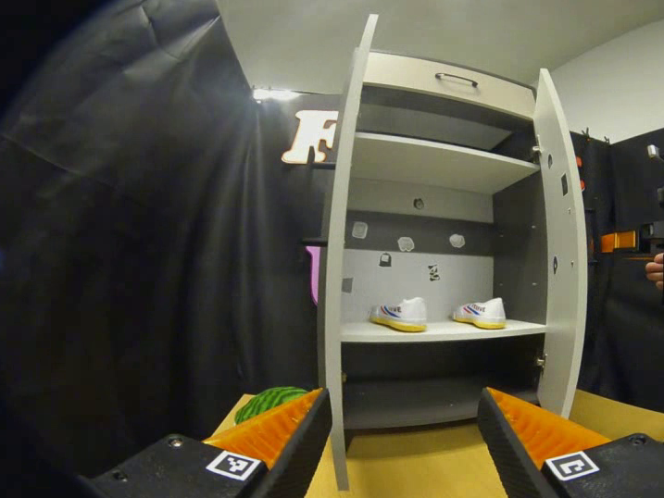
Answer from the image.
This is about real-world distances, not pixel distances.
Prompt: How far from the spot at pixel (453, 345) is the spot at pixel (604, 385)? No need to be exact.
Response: 981 millimetres.

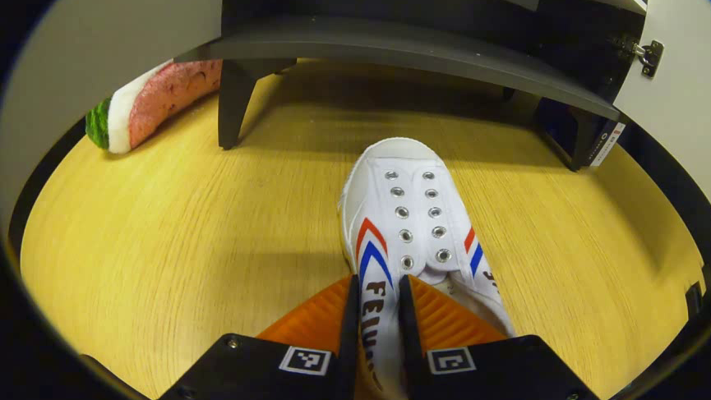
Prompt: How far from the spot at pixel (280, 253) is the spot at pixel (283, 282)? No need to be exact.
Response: 25 millimetres.

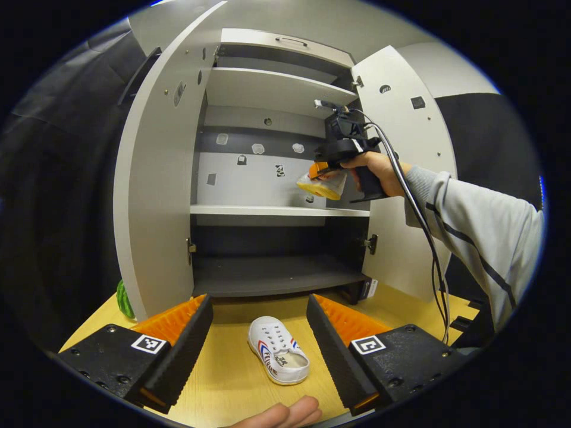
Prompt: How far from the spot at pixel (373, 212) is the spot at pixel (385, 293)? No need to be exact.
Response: 348 millimetres.

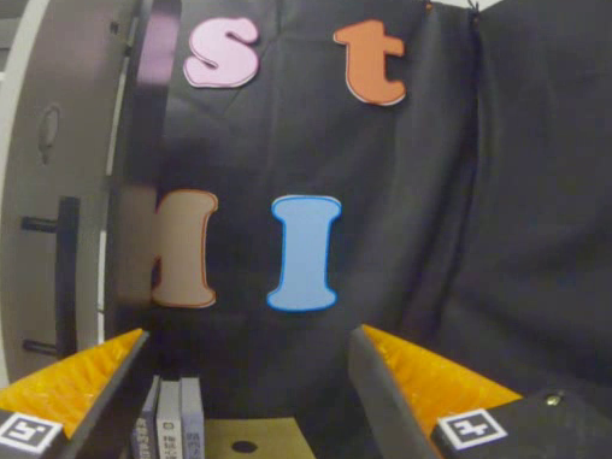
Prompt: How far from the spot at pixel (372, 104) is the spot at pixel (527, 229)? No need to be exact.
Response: 512 millimetres.

